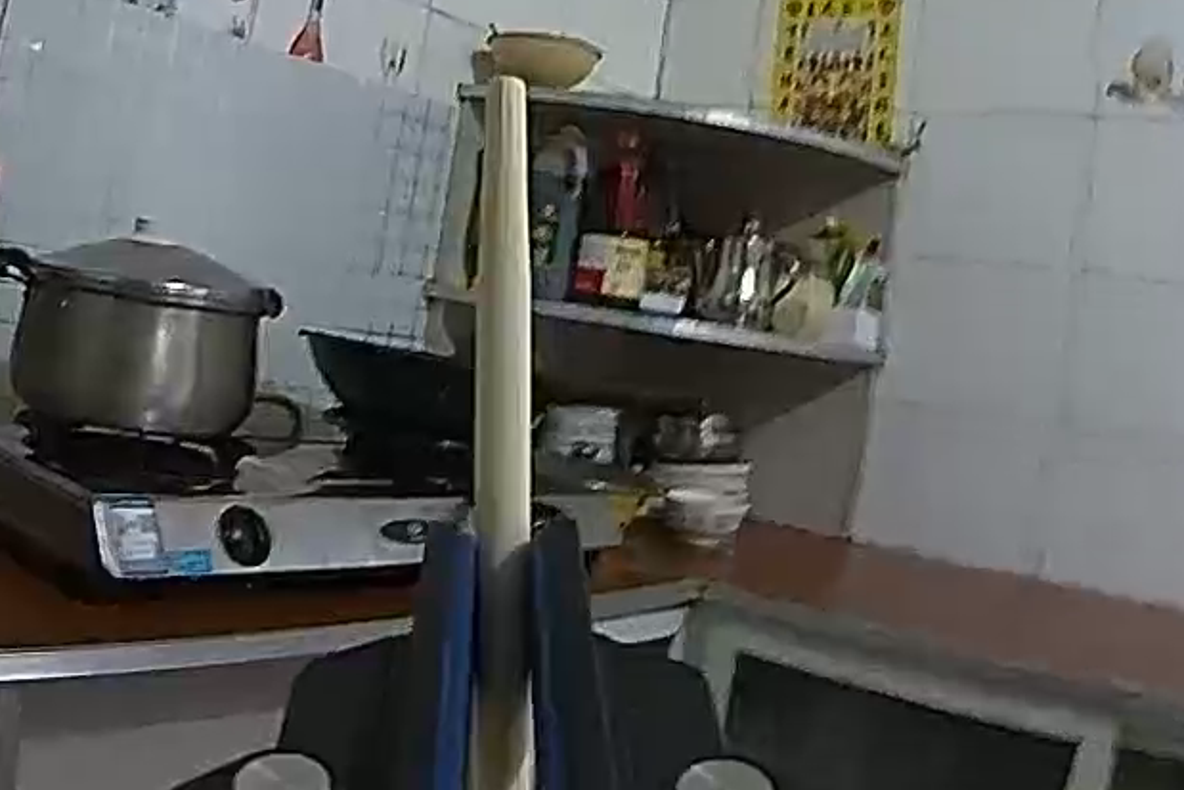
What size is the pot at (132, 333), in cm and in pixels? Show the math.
True span ≈ 22.5 cm
Edge pixels: (23, 316), (257, 348)
Apparent span = √((257 - 23)² + (348 - 316)²) = 236 px
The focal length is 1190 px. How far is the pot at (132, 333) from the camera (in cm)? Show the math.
Depth = focal length · true span / apparent span = 1190 · 22.5 / 236 = 113.5 cm
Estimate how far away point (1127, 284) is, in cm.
163.7
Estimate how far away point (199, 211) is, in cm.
152.4
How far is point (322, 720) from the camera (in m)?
0.09
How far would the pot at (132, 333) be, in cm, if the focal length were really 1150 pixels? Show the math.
Depth = focal length · true span / apparent span = 1150 · 22.5 / 236 = 109.6 cm
